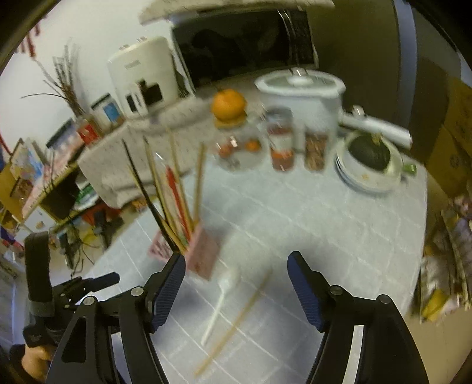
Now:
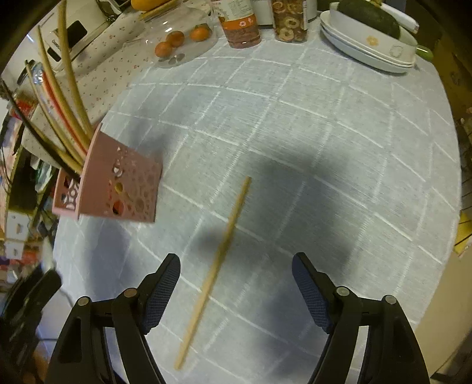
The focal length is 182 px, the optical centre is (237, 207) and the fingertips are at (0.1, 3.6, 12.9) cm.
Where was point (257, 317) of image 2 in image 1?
[263, 342]
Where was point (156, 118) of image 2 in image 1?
[219, 214]
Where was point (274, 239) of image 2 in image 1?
[281, 302]
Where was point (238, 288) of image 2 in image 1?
[254, 324]
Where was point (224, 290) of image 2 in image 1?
[247, 324]
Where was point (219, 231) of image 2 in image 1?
[250, 292]
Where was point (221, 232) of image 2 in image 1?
[251, 293]
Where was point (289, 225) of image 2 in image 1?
[291, 294]
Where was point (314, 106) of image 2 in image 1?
[316, 230]
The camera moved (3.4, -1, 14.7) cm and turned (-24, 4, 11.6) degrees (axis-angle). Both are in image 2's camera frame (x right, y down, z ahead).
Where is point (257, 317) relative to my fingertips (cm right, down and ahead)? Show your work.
In image 1: (263, 342)
Lens distortion: too large to triangulate
Depth: about 14.4 cm
Right of the camera: about 1.9 cm
Down from the camera: about 10.0 cm
Offset = (right, down, depth) - fingertips = (1.9, 10.0, 14.4) - (0.1, 3.6, 12.9) = (1.8, 6.4, 1.5) cm
Between the fingers? no
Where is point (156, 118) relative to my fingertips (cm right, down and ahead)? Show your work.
In image 1: (219, 214)
Lens distortion: too large to triangulate
Depth: about 21.8 cm
Right of the camera: about -11.5 cm
Down from the camera: about -12.7 cm
Offset = (right, down, depth) - fingertips = (-11.5, -12.7, 21.8) - (0.1, 3.6, 12.9) = (-11.6, -16.3, 8.9) cm
Between the fingers? no
